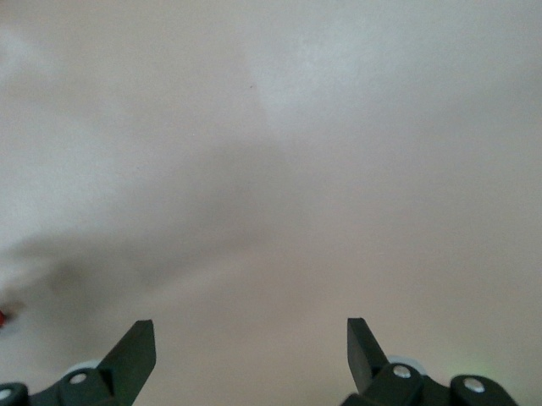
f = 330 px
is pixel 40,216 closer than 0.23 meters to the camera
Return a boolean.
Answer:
False
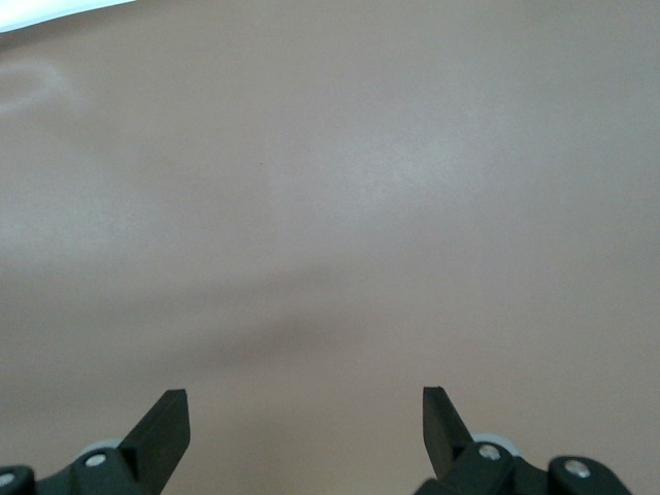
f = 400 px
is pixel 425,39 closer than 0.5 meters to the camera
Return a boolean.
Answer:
False
